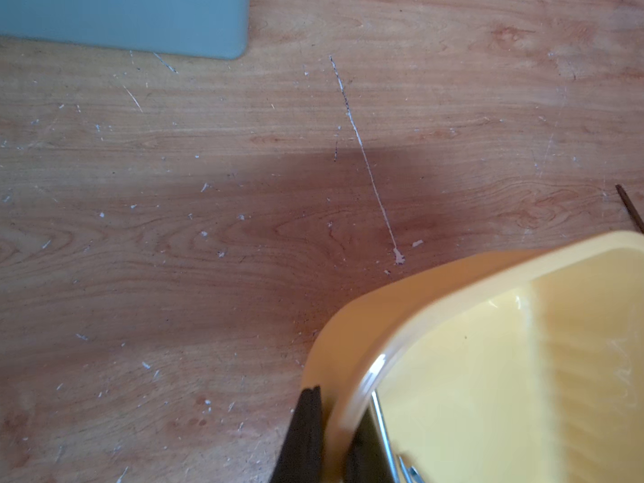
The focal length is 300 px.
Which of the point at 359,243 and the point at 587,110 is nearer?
the point at 359,243

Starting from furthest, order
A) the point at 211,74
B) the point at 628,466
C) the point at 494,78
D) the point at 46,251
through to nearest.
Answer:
the point at 494,78 > the point at 211,74 > the point at 46,251 > the point at 628,466

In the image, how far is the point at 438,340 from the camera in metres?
0.157

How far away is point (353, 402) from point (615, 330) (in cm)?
15.2

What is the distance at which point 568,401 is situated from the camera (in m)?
0.169

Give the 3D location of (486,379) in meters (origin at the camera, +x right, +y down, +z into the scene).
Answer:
(0.089, 0.070, 0.165)

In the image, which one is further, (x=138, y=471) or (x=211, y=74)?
(x=211, y=74)

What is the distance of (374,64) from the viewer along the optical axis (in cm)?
24.8

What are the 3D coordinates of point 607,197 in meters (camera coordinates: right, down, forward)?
(0.263, -0.038, 0.273)

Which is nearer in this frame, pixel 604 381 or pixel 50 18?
pixel 604 381

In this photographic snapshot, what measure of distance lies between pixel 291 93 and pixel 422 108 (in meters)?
0.109

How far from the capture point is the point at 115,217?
0.191 metres

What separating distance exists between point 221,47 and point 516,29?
288 mm

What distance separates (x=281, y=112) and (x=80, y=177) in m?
0.136

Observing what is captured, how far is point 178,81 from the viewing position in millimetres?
214

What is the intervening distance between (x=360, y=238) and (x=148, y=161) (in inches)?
5.88

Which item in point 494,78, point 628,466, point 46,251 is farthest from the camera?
point 494,78

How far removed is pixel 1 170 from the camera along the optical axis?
18.4cm

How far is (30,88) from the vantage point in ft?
0.645

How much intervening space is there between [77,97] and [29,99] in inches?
1.06

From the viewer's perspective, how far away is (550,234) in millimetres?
247

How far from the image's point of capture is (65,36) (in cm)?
20.0

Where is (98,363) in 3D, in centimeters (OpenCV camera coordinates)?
(-12.6, 6.5, 17.6)
